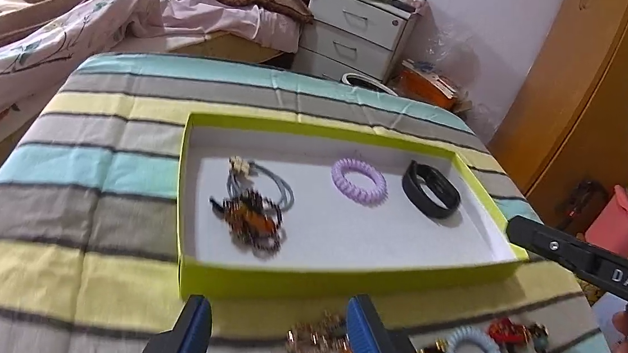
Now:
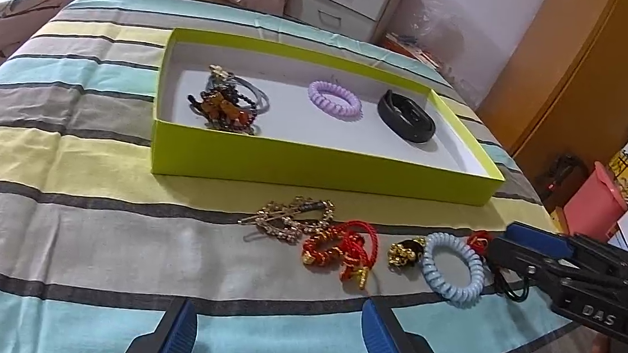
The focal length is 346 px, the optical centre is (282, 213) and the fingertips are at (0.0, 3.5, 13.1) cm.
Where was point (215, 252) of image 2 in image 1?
out of view
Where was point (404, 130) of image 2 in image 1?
[429, 206]
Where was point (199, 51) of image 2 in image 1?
[217, 137]
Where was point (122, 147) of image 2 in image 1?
[148, 268]
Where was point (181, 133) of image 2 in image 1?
[208, 271]
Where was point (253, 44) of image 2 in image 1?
[272, 125]
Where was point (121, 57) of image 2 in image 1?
[136, 142]
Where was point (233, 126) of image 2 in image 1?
[258, 237]
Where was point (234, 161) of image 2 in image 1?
[262, 288]
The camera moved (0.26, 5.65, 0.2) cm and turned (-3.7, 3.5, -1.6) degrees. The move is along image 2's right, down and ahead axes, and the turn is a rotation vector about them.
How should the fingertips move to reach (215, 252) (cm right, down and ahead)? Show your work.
In image 1: out of view, so can't triangulate
Estimated depth ≈ 16.4 cm
Right of the camera = (x - centre x) × depth / focal length = (215 - 282) × 16.4 / 346 = -3.2 cm
Down from the camera = (y - centre y) × depth / focal length = (252 - 213) × 16.4 / 346 = 1.8 cm
Offset = (right, down, depth) - fingertips = (-3.2, 1.8, 16.4) - (0.0, 3.5, 13.1) = (-3.2, -1.7, 3.3) cm
Would the fingertips close on that exact spot? no
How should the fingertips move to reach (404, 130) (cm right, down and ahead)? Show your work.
In image 1: (429, 206)
Lens distortion: too large to triangulate
Estimated depth ≈ 29.8 cm
Right of the camera ≈ 11.3 cm
Down from the camera ≈ -7.7 cm
Offset = (right, down, depth) - fingertips = (11.3, -7.7, 29.8) - (0.0, 3.5, 13.1) = (11.3, -11.2, 16.7) cm
Would the fingertips close on that exact spot? no
